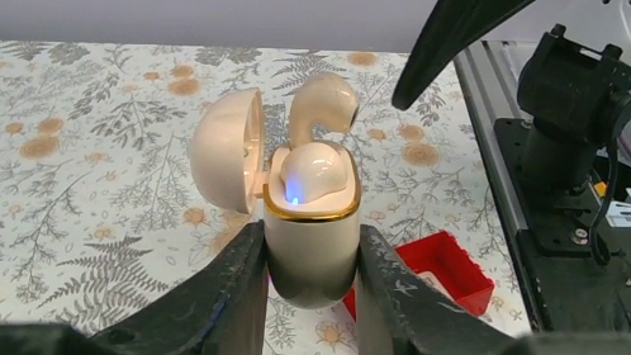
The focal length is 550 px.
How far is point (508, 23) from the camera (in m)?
0.769
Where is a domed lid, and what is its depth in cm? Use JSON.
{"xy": [227, 137], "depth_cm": 11.9}
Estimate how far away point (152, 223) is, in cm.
49.2
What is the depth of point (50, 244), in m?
0.470
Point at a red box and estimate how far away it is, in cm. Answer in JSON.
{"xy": [432, 255], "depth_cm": 44.8}
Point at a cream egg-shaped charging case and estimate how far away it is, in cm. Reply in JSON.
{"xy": [313, 227], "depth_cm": 11.6}
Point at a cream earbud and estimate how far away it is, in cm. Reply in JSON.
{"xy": [325, 99], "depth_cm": 14.8}
